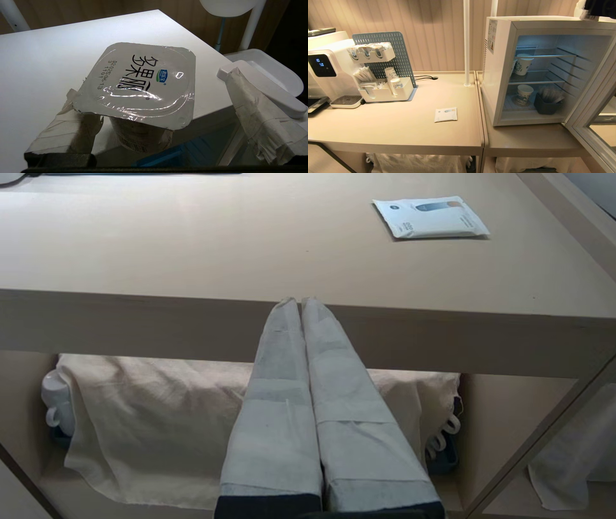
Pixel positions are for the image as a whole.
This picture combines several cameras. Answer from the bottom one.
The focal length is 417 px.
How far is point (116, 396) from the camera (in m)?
0.749
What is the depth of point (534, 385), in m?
0.574
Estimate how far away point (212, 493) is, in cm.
77.9
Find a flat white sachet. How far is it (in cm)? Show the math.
Pixel: (429, 217)
Edges: (382, 219), (478, 216)
Span in the image = √((478 - 382)² + (219 - 216)²) = 96 px
Actual span ≈ 12.3 cm
Distance from the camera = focal length × actual span / span in the image = 417 × 12.3 / 96 = 53.4 cm
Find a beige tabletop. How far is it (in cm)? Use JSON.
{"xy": [174, 247], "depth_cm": 48.1}
